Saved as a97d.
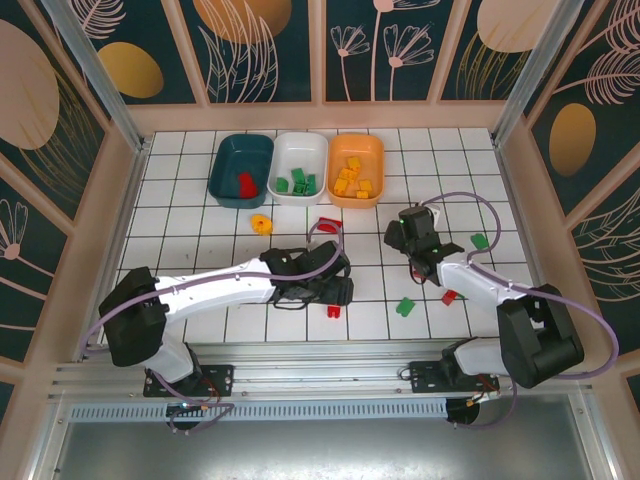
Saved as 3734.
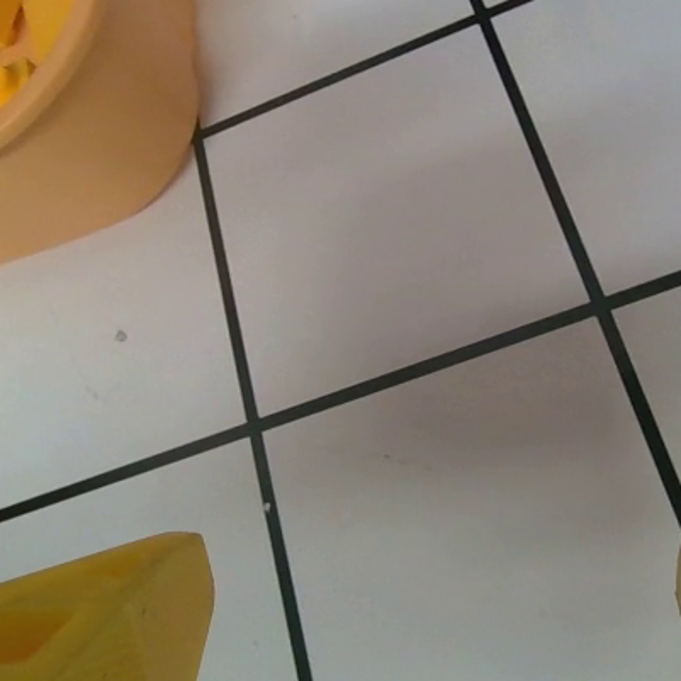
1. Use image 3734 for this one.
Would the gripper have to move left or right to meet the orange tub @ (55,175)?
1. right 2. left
2
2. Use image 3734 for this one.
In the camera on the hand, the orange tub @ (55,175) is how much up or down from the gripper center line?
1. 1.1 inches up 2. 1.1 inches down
1
